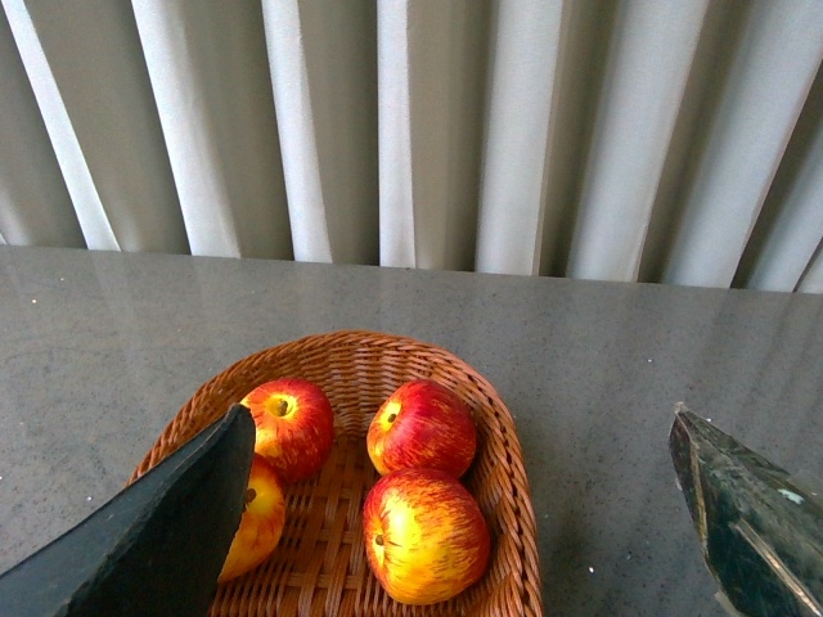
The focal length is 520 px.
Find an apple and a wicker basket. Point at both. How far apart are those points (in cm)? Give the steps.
Apple: pixel (427, 540), depth ≈ 26.3 cm
Wicker basket: pixel (315, 575), depth ≈ 31.1 cm
Offset in the image plane ≈ 7.9 cm
Depth offset = 31.1 - 26.3 = 4.8 cm
Straight-line distance = √(offset in the image plane² + depth offset²) = √(7.9² + 4.8²) = 9.2 cm
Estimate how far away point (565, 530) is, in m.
0.360
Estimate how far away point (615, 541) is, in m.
0.352
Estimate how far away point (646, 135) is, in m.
0.570
